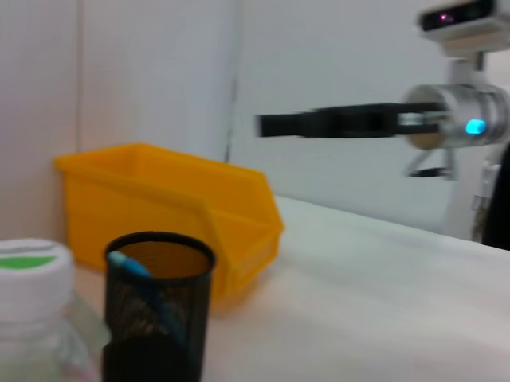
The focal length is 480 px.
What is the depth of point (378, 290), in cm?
58.1
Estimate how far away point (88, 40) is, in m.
0.518
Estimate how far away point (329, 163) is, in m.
0.871
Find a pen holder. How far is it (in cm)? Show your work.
Position in the image: (156, 313)
Edge pixels: (106, 306), (208, 308)
Span in the image = √((208 − 106)² + (308 − 306)²) = 102 px
Real span ≈ 7.3 cm
Depth = focal length × real span / span in the image = 480 × 7.3 / 102 = 34.4 cm
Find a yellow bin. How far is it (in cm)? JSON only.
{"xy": [137, 187], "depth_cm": 47.5}
